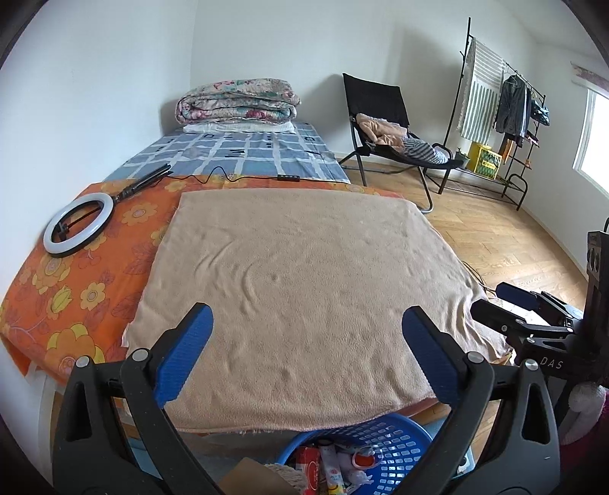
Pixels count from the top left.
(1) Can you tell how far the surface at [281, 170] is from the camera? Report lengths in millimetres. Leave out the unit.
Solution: 787
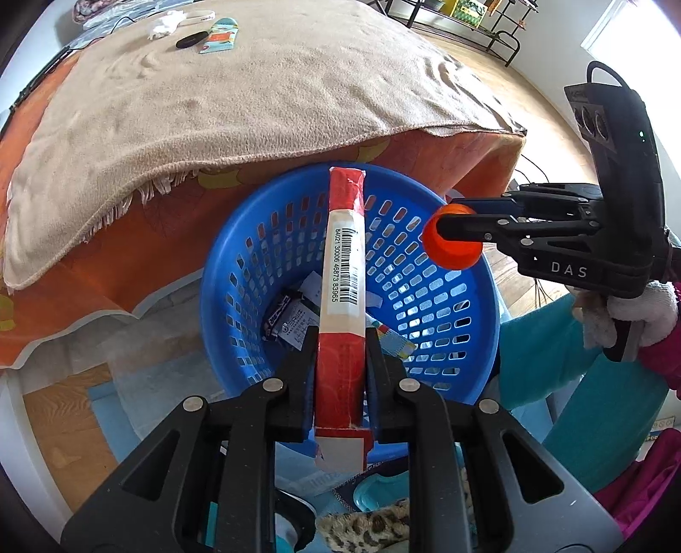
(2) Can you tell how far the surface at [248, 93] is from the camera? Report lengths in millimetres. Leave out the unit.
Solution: 161
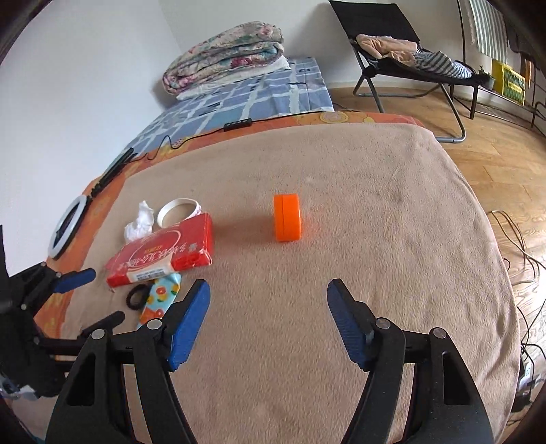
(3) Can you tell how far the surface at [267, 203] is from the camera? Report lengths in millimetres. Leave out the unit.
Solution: 244
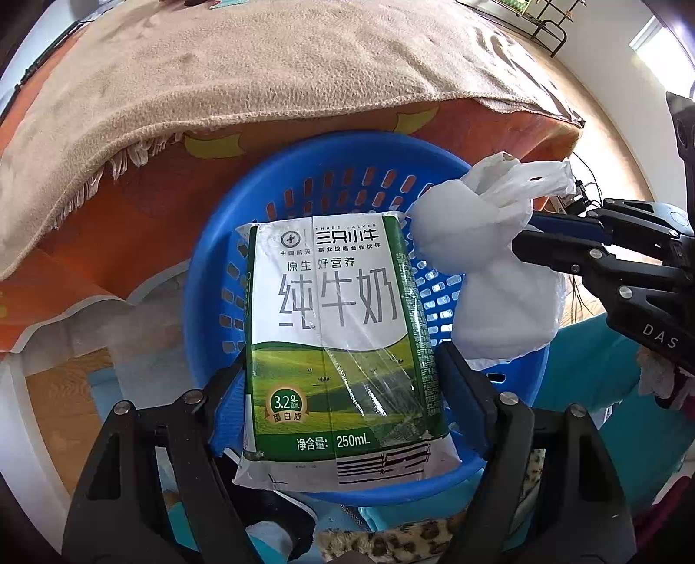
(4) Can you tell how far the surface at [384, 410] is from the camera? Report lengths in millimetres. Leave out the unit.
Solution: 84
